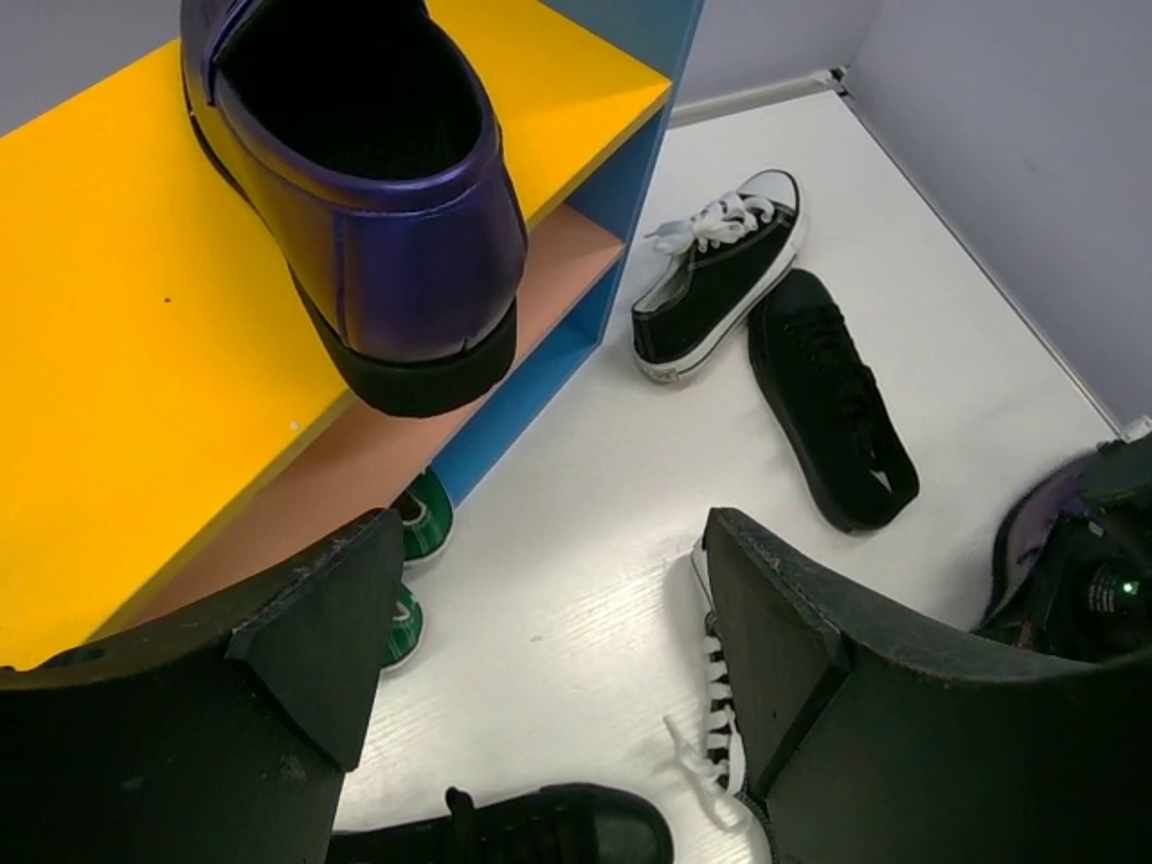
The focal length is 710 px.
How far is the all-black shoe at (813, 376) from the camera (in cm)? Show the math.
Actual size ≈ 22.1 cm
Opposite edges: (773, 292), (884, 522)
Size in pixels = √((884 − 773)² + (522 − 292)²) = 255 px
Distance = focal length × actual size ÷ size in pixels = 710 × 22.1 ÷ 255 = 61.5 cm
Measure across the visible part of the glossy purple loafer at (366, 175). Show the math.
Actual size ≈ 8.6 cm
Opposite edges: (274, 233), (488, 101)
Size in pixels = √((488 − 274)² + (233 − 101)²) = 251 px
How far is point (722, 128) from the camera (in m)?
0.767
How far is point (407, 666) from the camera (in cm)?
49.4
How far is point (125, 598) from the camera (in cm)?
23.5
